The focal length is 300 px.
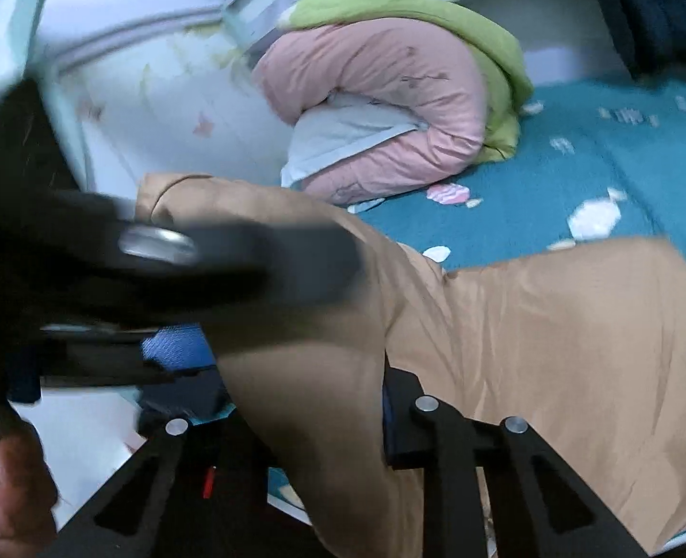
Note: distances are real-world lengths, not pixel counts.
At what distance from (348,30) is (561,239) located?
53.4cm

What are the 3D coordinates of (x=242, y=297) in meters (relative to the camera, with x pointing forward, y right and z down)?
(0.064, -0.022, 0.004)

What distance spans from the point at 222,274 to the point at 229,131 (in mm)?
1033

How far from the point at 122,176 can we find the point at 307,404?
0.843m

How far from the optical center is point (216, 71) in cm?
83.0

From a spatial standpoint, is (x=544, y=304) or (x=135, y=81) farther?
(x=135, y=81)

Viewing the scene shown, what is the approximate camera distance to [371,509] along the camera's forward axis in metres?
0.065

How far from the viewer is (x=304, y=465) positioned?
0.066m

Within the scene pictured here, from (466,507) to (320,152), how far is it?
641 millimetres

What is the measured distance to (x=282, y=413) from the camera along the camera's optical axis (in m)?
0.066

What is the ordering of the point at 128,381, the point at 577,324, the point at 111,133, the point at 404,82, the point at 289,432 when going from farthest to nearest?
the point at 111,133
the point at 404,82
the point at 577,324
the point at 128,381
the point at 289,432

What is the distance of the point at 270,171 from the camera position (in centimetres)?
102.3

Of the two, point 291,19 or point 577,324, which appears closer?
point 577,324

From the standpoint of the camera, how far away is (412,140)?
50.6 centimetres

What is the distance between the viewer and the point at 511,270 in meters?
0.260

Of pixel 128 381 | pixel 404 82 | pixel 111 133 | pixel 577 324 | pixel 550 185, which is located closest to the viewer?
pixel 128 381

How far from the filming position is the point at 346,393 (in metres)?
0.071

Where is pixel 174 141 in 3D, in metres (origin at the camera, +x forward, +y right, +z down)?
(0.727, -0.507, -0.412)

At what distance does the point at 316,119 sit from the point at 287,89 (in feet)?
0.360

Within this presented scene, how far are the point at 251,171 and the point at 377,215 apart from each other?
0.596 m

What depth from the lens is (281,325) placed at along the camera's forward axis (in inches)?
2.76

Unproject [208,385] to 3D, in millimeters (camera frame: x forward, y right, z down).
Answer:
(389, -197, 157)

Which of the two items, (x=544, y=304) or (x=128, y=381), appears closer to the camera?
(x=128, y=381)
